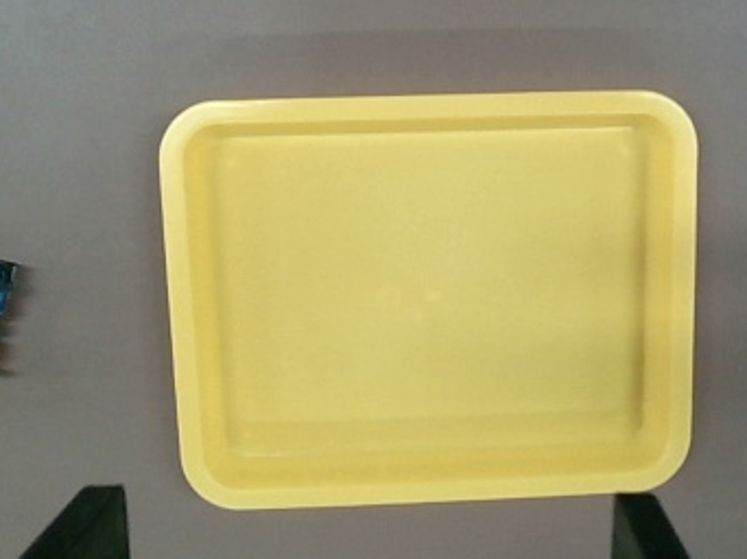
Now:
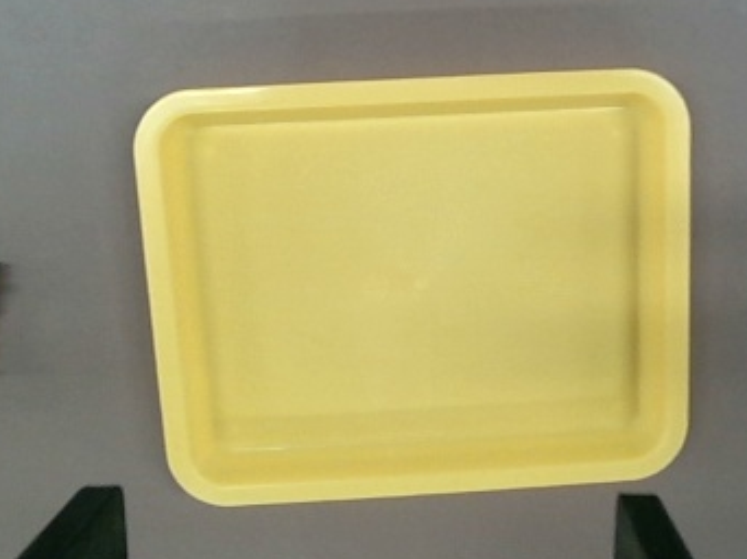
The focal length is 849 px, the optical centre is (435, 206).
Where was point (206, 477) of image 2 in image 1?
[218, 481]
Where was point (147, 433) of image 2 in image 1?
[161, 436]
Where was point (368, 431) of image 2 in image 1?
[377, 438]
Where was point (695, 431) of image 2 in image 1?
[698, 444]
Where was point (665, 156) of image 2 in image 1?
[673, 175]
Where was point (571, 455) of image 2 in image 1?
[576, 465]
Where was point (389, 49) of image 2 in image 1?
[409, 66]
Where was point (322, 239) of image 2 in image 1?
[338, 249]
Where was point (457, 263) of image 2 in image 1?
[469, 275]
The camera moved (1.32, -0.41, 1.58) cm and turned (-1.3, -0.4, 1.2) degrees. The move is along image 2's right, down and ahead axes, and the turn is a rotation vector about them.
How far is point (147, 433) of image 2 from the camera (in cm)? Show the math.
Same point in image 1: (161, 436)
Lens distortion: small
Corrected for the turn = (161, 436) rotated by (1.3, 0.4, -1.2) degrees = (174, 421)
Disparity in x = 174 - 147 = 27 px
Pixels from centre = 174 - 435 = -261 px
Depth = (focal length * move right - pixels from centre * move ahead) / disparity = (849 * 1.32 - (-261) * 1.58) / 27 = (1120.68 - (-412.38)) / 27 = 1533.06 / 27 = 56.8 cm
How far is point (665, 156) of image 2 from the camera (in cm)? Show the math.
Same point in image 1: (673, 175)
Lens distortion: small
Corrected for the turn = (673, 175) rotated by (1.3, 0.4, -1.2) degrees = (679, 151)
Disparity in x = 679 - 665 = 14 px
Pixels from centre = 679 - 435 = 244 px
Depth = (focal length * move right - pixels from centre * move ahead) / disparity = (849 * 1.32 - 244 * 1.58) / 14 = (1120.68 - 385.52) / 14 = 735.16 / 14 = 52.5 cm
